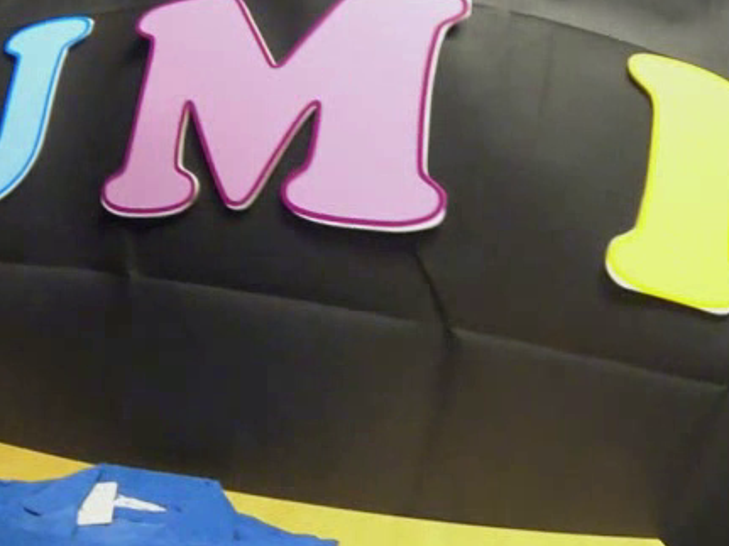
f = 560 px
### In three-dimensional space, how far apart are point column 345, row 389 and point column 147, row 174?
roughly 12.7 inches

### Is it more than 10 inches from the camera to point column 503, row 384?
yes

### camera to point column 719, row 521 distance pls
It's about 18.8 inches away.

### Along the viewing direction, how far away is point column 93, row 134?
I'd estimate 20.8 inches.

